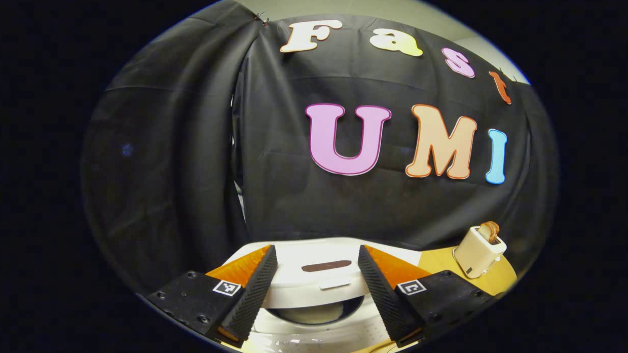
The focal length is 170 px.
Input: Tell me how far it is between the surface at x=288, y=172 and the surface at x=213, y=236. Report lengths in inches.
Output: approx 16.4 in
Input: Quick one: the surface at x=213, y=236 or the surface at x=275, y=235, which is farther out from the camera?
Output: The surface at x=275, y=235 is the more distant one.
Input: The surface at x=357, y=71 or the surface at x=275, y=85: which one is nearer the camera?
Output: The surface at x=357, y=71 is nearer the lens.
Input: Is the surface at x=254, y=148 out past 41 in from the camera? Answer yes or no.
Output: No
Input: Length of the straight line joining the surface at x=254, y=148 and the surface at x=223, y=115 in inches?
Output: 7.6 in
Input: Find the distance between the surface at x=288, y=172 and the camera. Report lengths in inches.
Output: Estimated at 24.3 in.
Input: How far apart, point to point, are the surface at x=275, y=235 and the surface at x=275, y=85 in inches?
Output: roughly 29.4 in
